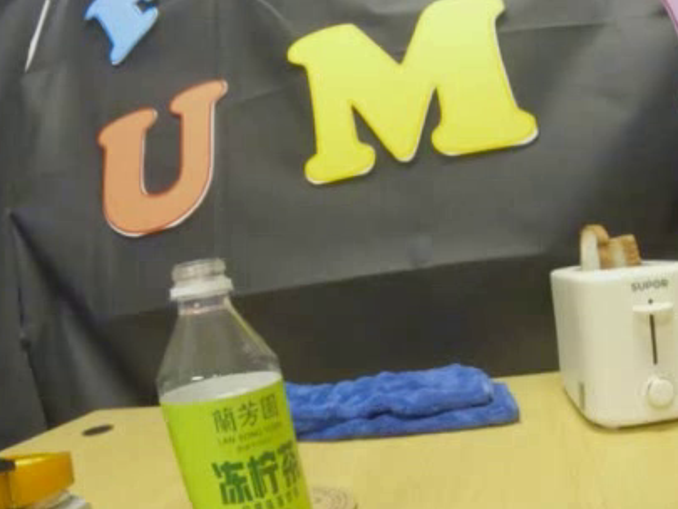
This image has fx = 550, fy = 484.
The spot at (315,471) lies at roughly 19 inches from the camera.
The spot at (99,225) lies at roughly 42 inches from the camera.
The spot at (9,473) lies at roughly 10 inches from the camera.
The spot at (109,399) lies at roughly 41 inches from the camera.
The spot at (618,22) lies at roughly 26 inches from the camera.
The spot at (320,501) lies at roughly 15 inches from the camera.
